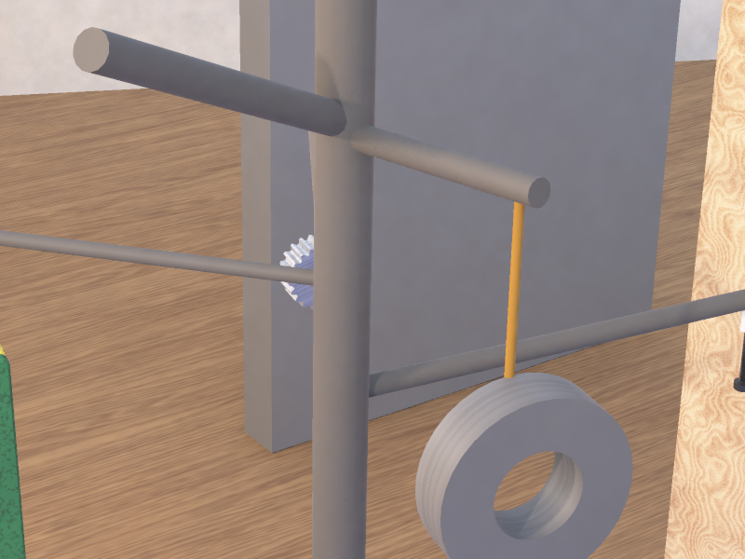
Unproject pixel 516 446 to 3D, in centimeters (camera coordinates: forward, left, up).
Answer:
(53.7, -4.5, -5.2)

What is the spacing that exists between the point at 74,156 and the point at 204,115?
1.161 feet

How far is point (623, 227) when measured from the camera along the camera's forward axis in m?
2.65

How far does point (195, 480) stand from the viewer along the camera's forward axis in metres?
2.32

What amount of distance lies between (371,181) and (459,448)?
0.10 meters

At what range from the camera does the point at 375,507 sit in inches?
89.10

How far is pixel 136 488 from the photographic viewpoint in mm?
2294

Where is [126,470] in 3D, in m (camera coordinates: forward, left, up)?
(2.335, 0.334, -0.259)

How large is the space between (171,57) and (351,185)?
0.11 metres

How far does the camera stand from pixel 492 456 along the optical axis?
53.4 cm

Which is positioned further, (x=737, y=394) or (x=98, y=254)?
(x=737, y=394)

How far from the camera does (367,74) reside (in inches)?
22.40

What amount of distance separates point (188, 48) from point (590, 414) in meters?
3.38

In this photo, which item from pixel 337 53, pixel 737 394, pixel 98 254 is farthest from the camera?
pixel 737 394

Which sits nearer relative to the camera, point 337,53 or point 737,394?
point 337,53

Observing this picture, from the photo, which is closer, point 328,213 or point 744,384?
point 328,213

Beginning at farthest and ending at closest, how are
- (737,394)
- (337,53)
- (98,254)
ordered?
1. (737,394)
2. (98,254)
3. (337,53)

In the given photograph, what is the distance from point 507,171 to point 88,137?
3106 mm

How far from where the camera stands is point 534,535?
557 mm

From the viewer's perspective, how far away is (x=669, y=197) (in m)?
3.31

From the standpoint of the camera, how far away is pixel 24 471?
7.637 feet

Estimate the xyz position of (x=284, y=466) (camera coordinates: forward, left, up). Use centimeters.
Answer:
(235.5, 12.0, -25.5)

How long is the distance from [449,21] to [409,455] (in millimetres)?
596
